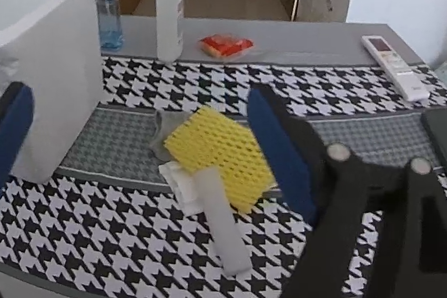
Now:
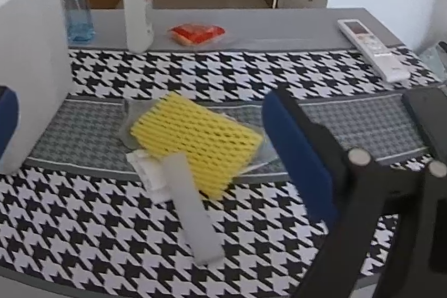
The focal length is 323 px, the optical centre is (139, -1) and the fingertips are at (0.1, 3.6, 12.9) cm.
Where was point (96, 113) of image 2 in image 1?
[127, 124]
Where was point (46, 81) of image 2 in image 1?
[80, 92]
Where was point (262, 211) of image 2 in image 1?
[288, 225]
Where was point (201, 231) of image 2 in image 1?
[231, 243]
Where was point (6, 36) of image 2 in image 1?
[46, 48]
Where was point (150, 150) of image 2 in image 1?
[182, 163]
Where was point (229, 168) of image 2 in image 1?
[259, 182]
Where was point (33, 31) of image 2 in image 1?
[70, 42]
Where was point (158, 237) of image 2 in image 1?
[189, 248]
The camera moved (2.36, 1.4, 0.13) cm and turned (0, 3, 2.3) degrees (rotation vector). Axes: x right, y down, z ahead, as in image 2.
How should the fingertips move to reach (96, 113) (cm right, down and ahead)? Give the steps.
Same point in image 1: (127, 124)
Lens distortion: too large to triangulate
Depth by eye ≈ 36.1 cm
Right of the camera ≈ -5.1 cm
Down from the camera ≈ 13.4 cm
Offset = (right, down, depth) - fingertips = (-5.1, 13.4, 36.1) - (0.1, 3.6, 12.9) = (-5.2, 9.8, 23.2) cm
If I closed now, would that point be between the fingertips? no
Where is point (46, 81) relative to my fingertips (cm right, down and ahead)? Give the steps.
Same point in image 1: (80, 92)
Lens distortion: too large to triangulate
Depth by eye ≈ 33.7 cm
Right of the camera ≈ -10.2 cm
Down from the camera ≈ 9.0 cm
Offset = (right, down, depth) - fingertips = (-10.2, 9.0, 33.7) - (0.1, 3.6, 12.9) = (-10.3, 5.4, 20.8) cm
If I closed now, would that point be between the fingertips? no
